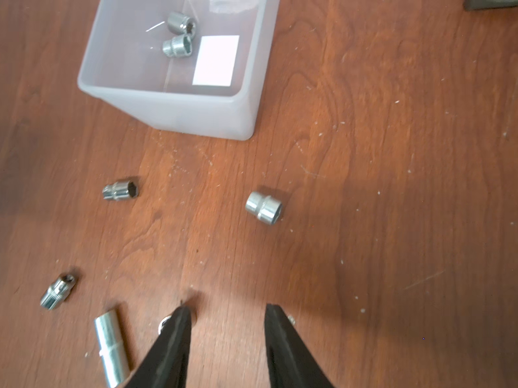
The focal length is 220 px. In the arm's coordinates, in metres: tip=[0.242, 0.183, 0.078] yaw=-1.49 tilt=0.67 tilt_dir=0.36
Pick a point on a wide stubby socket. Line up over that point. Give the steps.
Wide stubby socket: at (264, 207)
Spot straight below the gripper: (252, 285)
Gap right in the image: about 0.011 m
Gap up in the image: about 0.052 m
Image right, in the arm's axes = (cos(yaw), sin(yaw)) = (cos(-1.49), sin(-1.49)) = (0.081, -0.997)
Image up, in the arm's axes = (-sin(yaw), cos(yaw)) = (0.997, 0.081)
Move = gap right * image right + gap up * image up = 0.011 * (0.081, -0.997) + 0.052 * (0.997, 0.081) = (0.053, -0.007) m
New position = tip + move = (0.242, 0.183) + (0.053, -0.007) = (0.295, 0.176) m
Distance to move = sqrt(0.053^2 + (-0.007)^2) = 0.053 m
Lined up before the move (within 0.02 m)? 0.053 >= 0.02, so no
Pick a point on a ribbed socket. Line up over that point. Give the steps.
Ribbed socket: at (58, 290)
Spot straight below the gripper: (252, 285)
Gap right in the image: about -0.166 m
Gap up in the image: about -0.010 m
Image right, in the arm's axes = (cos(yaw), sin(yaw)) = (cos(-1.49), sin(-1.49)) = (0.081, -0.997)
Image up, in the arm's axes = (-sin(yaw), cos(yaw)) = (0.997, 0.081)
Move = gap right * image right + gap up * image up = -0.166 * (0.081, -0.997) + (-0.010) * (0.997, 0.081) = (-0.023, 0.165) m
New position = tip + move = (0.242, 0.183) + (-0.023, 0.165) = (0.219, 0.348) m
Distance to move = sqrt((-0.023)^2 + 0.165^2) = 0.167 m
Lined up before the move (within 0.02 m)? 0.167 >= 0.02, so no
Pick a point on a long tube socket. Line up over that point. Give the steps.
Long tube socket: at (112, 347)
Spot straight below the gripper: (252, 285)
Gap right in the image: about -0.108 m
Gap up in the image: about -0.045 m
Image right, in the arm's axes = (cos(yaw), sin(yaw)) = (cos(-1.49), sin(-1.49)) = (0.081, -0.997)
Image up, in the arm's axes = (-sin(yaw), cos(yaw)) = (0.997, 0.081)
Move = gap right * image right + gap up * image up = -0.108 * (0.081, -0.997) + (-0.045) * (0.997, 0.081) = (-0.054, 0.104) m
New position = tip + move = (0.242, 0.183) + (-0.054, 0.104) = (0.188, 0.287) m
Distance to move = sqrt((-0.054)^2 + 0.104^2) = 0.117 m
Lined up before the move (within 0.02 m)? 0.117 >= 0.02, so no
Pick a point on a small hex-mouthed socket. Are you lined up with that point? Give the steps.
Small hex-mouthed socket: at (121, 190)
Spot straight below the gripper: (252, 285)
Gap right in the image: about -0.112 m
Gap up in the image: about 0.070 m
Image right, in the arm's axes = (cos(yaw), sin(yaw)) = (cos(-1.49), sin(-1.49)) = (0.081, -0.997)
Image up, in the arm's axes = (-sin(yaw), cos(yaw)) = (0.997, 0.081)
Move = gap right * image right + gap up * image up = -0.112 * (0.081, -0.997) + 0.070 * (0.997, 0.081) = (0.061, 0.117) m
New position = tip + move = (0.242, 0.183) + (0.061, 0.117) = (0.303, 0.300) m
Distance to move = sqrt(0.061^2 + 0.117^2) = 0.132 m
Lined up (within 0.02 m)? 0.132 >= 0.02, so no
